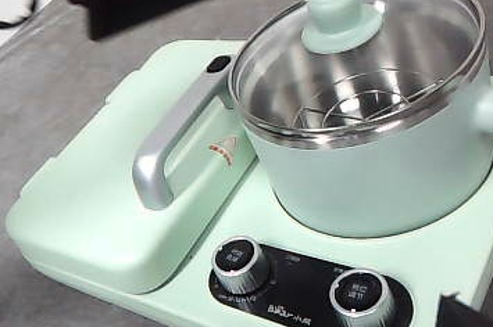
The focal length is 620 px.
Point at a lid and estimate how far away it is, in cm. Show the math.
Pixel: (374, 82)
Edges: (234, 66), (483, 58)
Size in the image = √((483 - 234)² + (66 - 58)²) = 249 px
True size ≈ 15.7 cm
Depth = focal length · true size / size in the image = 620 · 15.7 / 249 = 39.1 cm
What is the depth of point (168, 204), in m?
0.433
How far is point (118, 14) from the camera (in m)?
0.318
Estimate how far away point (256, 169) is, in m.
0.478
